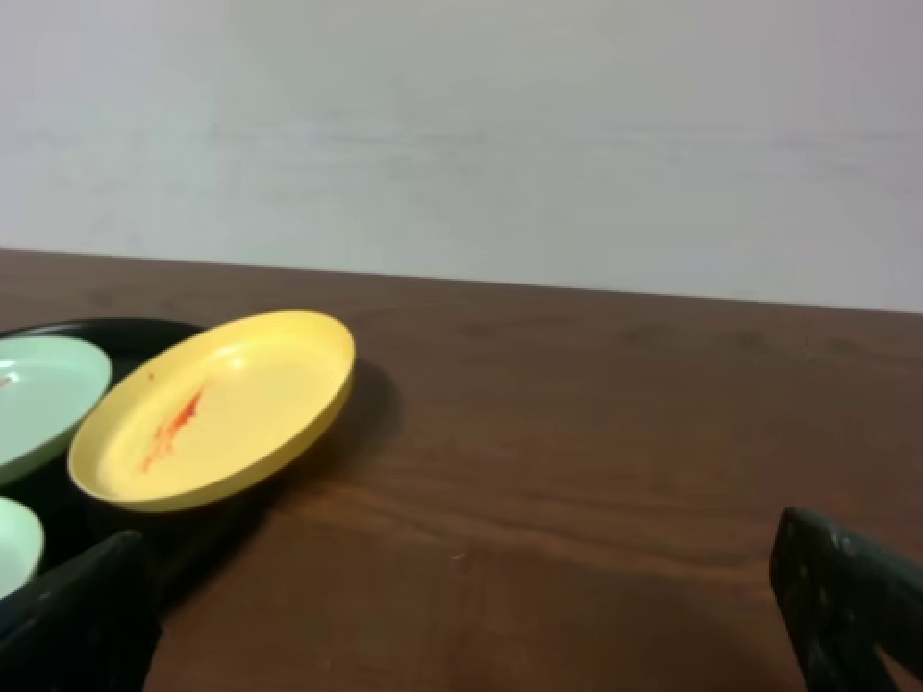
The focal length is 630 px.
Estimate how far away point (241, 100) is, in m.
0.610
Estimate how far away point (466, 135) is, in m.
0.571
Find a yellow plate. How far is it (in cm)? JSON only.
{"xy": [216, 408], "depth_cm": 40.8}
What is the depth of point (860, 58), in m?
0.469
